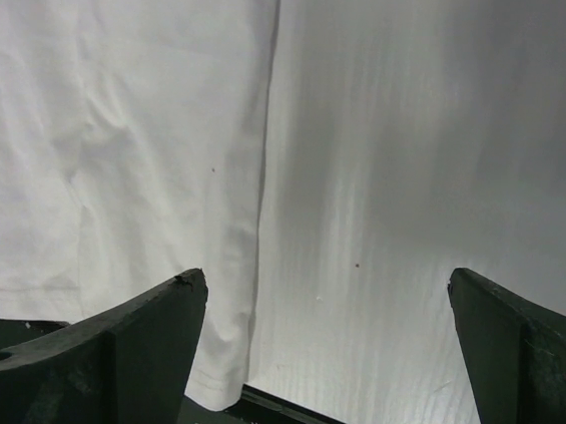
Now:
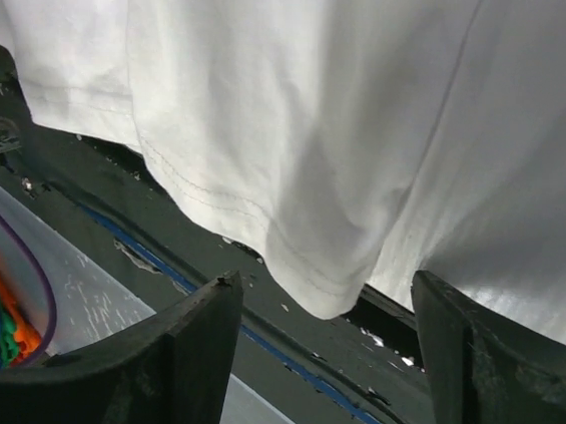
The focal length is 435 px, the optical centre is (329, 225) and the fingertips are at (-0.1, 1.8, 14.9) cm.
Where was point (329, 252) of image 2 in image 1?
[214, 363]
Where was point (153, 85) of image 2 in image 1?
[94, 277]
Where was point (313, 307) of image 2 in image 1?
[207, 402]
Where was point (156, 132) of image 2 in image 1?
[96, 307]
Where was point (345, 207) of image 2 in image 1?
[215, 325]
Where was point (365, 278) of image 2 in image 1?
[242, 378]
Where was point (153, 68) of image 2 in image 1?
[94, 267]
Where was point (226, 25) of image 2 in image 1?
[138, 229]
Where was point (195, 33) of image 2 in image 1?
[120, 240]
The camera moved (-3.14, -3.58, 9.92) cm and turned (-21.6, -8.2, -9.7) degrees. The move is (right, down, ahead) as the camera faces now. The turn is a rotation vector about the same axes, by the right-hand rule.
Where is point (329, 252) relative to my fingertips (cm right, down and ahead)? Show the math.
Match in image 1: (214, 363)
Lens distortion: small
Without the rotation = (214, 363) rotated by (21.6, 8.2, 9.7) degrees = (275, 179)
Disparity in y = 179 - 252 = -73 px
Pixels from centre = 179 - 225 = -46 px
Depth = (focal length × move down - pixels from centre × move ahead) / disparity = (435 × (-3.58) - (-46) × 9.92) / (-73) = (-1557.3 - (-456.32)) / (-73) = -1100.98 / (-73) = 15.1 cm
Right of the camera = (x - centre x) × depth / focal length = (329 - 329) × 15.1 / 435 = 0.0 cm
Down from the camera = (y - centre y) × depth / focal length = (252 - 225) × 15.1 / 435 = 0.9 cm
From the fingertips = (right, down, depth) - fingertips = (0.0, 0.9, 15.1) - (-0.1, 1.8, 14.9) = (0.1, -0.9, 0.2) cm
Between the fingers? maybe
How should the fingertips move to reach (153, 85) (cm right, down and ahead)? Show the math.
Match in image 1: (94, 277)
Lens distortion: small, but there's too little parallax to triangulate reliably
Estimated depth ≈ 15.2 cm
Right of the camera = (x - centre x) × depth / focal length = (153 - 329) × 15.2 / 435 = -6.1 cm
Down from the camera = (y - centre y) × depth / focal length = (85 - 225) × 15.2 / 435 = -4.9 cm
From the fingertips = (right, down, depth) - fingertips = (-6.1, -4.9, 15.2) - (-0.1, 1.8, 14.9) = (-6.0, -6.7, 0.3) cm
Between the fingers? no
